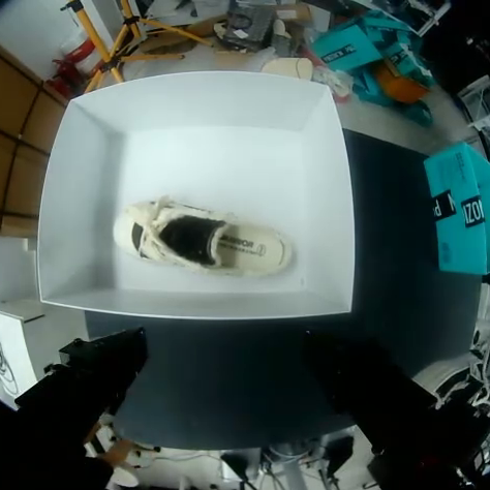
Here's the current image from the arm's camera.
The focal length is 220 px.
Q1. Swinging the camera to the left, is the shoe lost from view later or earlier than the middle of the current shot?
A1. later

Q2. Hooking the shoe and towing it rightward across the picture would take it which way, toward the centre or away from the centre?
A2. toward the centre

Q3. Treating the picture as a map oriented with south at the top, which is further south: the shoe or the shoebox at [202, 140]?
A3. the shoebox

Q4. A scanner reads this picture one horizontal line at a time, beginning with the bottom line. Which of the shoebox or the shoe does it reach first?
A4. the shoe

